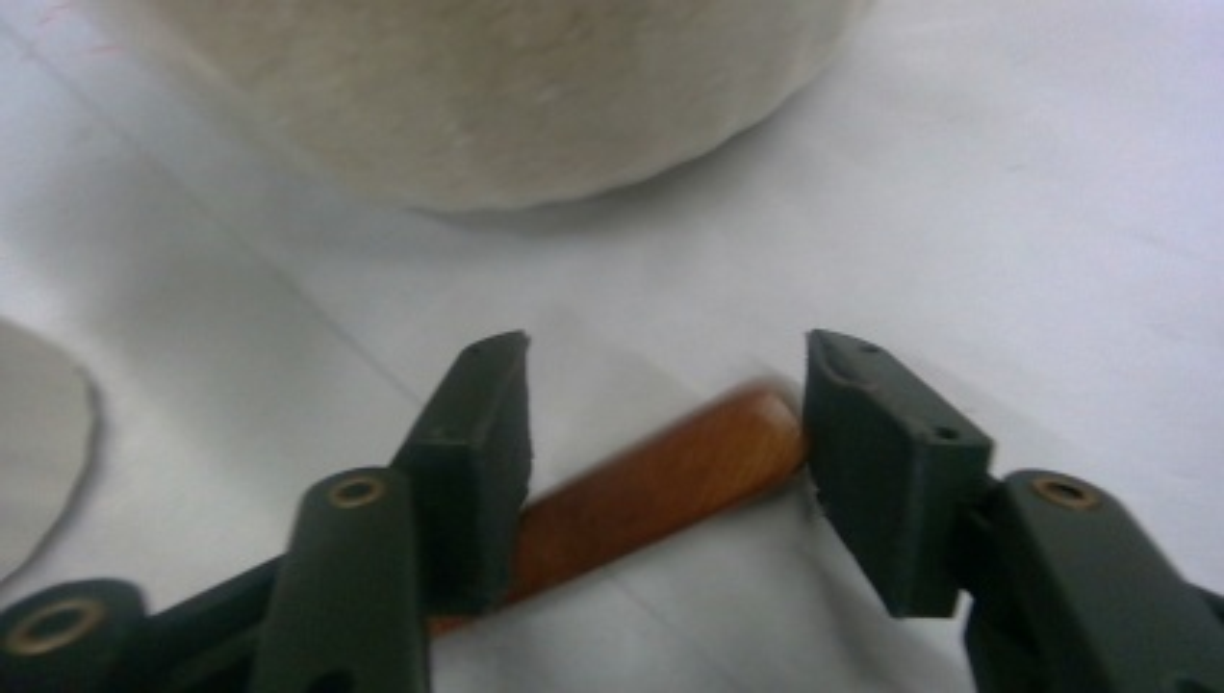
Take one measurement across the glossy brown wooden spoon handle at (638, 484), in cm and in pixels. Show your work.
Real size ~ 1.5 cm
Edges: (622, 454), (667, 535)
Apparent size = sqrt((667 - 622)**2 + (535 - 454)**2) = 93 px
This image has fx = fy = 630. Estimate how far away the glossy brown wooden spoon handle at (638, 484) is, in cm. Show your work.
Distance = focal length * real size / apparent size = 630 * 1.5 / 93 = 10.2 cm
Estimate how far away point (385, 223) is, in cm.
14.4
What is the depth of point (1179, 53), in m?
0.13
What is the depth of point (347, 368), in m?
0.13
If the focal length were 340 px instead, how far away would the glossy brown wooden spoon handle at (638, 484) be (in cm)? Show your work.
Distance = focal length * real size / apparent size = 340 * 1.5 / 93 = 5.5 cm
